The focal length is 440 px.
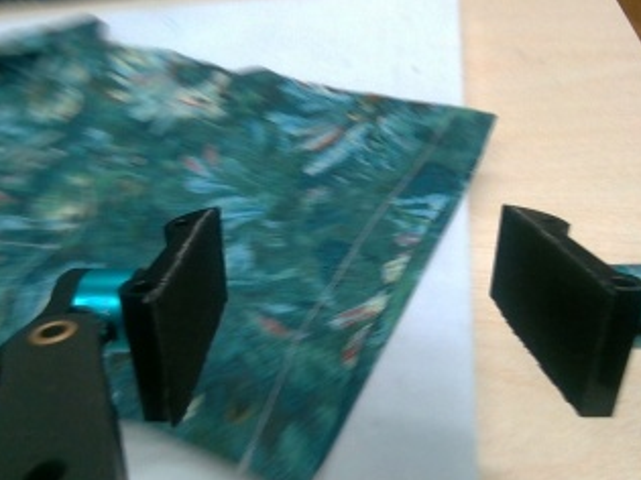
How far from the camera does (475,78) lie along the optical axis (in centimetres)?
26.7

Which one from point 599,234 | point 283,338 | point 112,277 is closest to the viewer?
point 112,277

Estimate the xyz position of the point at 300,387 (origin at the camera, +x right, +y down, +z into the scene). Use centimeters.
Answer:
(-0.6, 4.6, 13.8)

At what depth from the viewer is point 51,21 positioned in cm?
37.7

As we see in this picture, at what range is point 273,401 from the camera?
0.445 ft

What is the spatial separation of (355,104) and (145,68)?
14.3 centimetres

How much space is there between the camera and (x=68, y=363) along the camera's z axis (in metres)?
0.06

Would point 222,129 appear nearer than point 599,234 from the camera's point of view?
No

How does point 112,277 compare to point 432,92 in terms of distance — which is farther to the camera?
point 432,92

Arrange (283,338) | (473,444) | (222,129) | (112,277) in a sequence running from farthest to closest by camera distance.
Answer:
(222,129)
(283,338)
(473,444)
(112,277)

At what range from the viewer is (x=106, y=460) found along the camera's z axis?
46 millimetres

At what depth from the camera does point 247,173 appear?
203 mm

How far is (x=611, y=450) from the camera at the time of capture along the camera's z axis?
0.437ft

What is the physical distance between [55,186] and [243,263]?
0.390ft

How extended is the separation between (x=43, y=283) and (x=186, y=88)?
140 mm

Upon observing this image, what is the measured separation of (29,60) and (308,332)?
286mm

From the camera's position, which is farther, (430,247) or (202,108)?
(202,108)

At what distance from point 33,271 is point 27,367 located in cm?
14.3

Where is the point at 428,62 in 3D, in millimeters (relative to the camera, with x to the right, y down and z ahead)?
(61, -101, 251)

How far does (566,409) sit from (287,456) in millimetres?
90

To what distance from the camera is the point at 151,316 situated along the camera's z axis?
0.07 meters

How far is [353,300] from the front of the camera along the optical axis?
0.16 m

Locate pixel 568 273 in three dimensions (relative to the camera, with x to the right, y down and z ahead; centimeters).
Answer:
(4.6, 0.6, 8.2)
